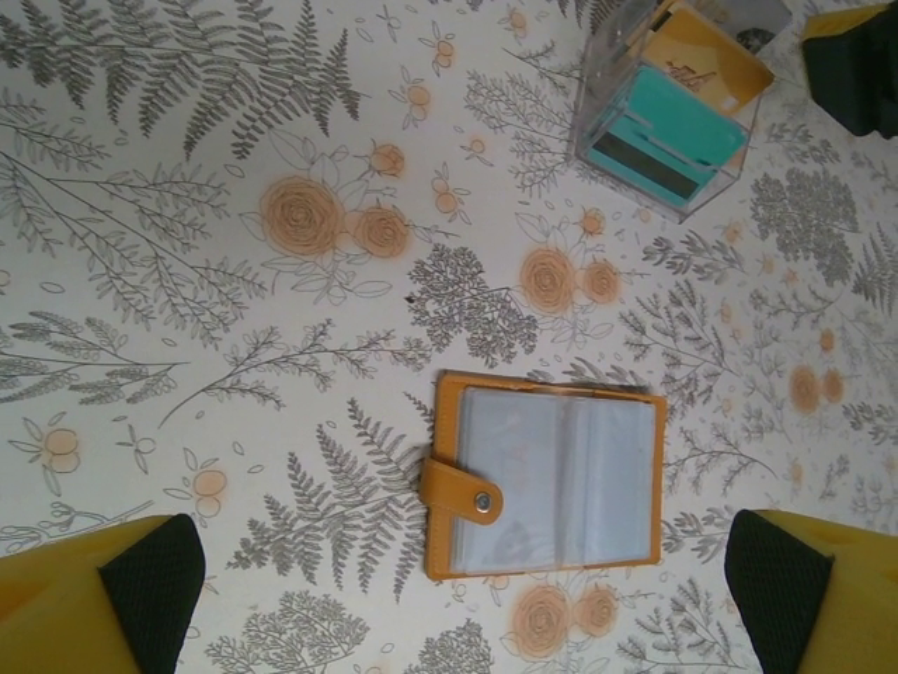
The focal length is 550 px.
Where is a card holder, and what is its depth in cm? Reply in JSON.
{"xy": [553, 473], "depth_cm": 30.5}
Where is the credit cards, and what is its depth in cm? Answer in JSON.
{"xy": [679, 113], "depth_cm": 32.6}
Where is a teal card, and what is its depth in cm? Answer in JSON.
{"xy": [658, 139], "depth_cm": 33.4}
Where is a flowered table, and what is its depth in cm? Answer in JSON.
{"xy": [211, 212], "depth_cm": 24.7}
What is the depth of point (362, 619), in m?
0.260
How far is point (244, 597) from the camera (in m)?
0.238
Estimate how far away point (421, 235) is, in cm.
29.4
